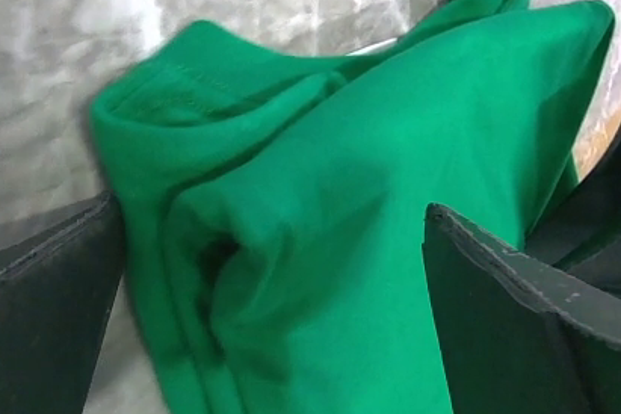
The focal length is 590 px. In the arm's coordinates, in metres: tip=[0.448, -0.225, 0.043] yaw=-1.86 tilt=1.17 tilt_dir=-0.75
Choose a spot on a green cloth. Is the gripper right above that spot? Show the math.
Green cloth: pixel (275, 177)
Going straight down, the gripper lands at: (268, 214)
Gap right in the image ≈ -0.001 m
Gap up in the image ≈ 0.009 m
Image right, in the arm's axes = (cos(yaw), sin(yaw)) = (cos(-1.86), sin(-1.86)) = (-0.285, -0.958)
Image up, in the arm's axes = (-sin(yaw), cos(yaw)) = (0.958, -0.285)
Move = gap right × image right + gap up × image up = -0.001 × (-0.285, -0.958) + 0.009 × (0.958, -0.285) = (0.009, -0.002) m
New position = tip + move = (0.448, -0.225) + (0.009, -0.002) = (0.457, -0.227) m
Distance to move = √(0.009² + (-0.002)²) = 0.009 m
Lined up (within 0.02 m)? 0.009 < 0.02, so yes
